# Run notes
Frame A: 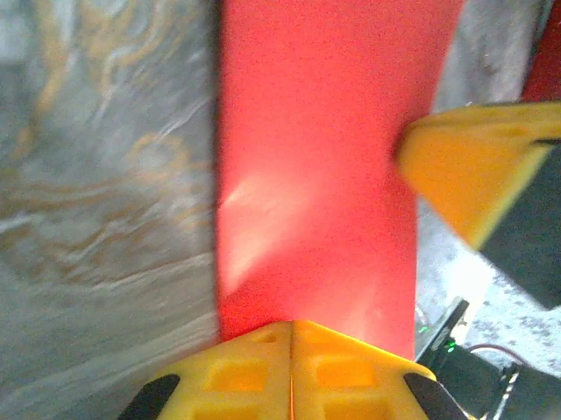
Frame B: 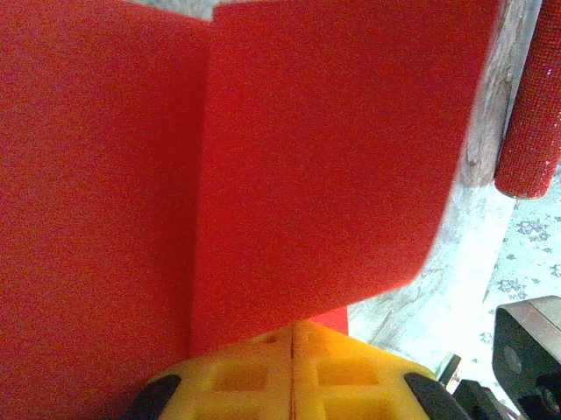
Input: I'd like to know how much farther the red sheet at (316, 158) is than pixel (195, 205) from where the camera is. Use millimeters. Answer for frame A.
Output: 22 mm
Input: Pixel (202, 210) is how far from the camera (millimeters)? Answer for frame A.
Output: 65 mm
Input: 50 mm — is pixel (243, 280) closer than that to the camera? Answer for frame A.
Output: No
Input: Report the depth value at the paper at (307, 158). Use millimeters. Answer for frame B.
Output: 66 mm
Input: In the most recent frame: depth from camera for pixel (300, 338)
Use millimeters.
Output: 77 mm
